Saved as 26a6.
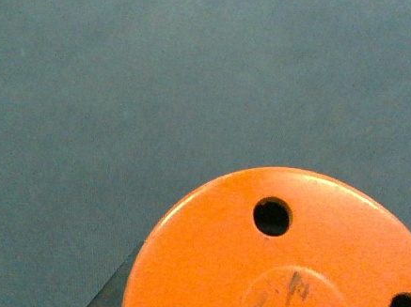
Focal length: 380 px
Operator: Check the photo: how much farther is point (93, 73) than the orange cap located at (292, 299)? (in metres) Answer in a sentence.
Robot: The depth of point (93, 73) exceeds that of the orange cap located at (292, 299) by 0.349 m.
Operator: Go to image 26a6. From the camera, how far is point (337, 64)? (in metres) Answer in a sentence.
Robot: Point (337, 64) lies at roughly 0.426 m from the camera.
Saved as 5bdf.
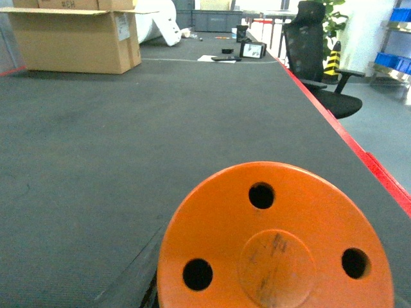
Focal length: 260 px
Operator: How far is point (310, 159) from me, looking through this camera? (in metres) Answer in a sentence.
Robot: Point (310, 159) is at a depth of 0.561 m.
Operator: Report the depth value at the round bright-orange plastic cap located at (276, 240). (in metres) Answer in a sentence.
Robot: From the viewpoint of this photo, the round bright-orange plastic cap located at (276, 240) is 0.071 m away.
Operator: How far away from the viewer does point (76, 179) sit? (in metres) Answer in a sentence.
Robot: The depth of point (76, 179) is 0.477 m.
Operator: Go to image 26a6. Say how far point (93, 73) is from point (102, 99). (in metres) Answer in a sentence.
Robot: The vector from point (93, 73) to point (102, 99) has a length of 0.053 m.
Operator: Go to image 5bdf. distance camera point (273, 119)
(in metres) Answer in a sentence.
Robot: In camera coordinates, point (273, 119) has a depth of 0.760 m.
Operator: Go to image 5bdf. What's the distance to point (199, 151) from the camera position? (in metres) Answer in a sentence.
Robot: The camera is separated from point (199, 151) by 0.578 m.
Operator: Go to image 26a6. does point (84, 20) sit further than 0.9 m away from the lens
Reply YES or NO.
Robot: NO
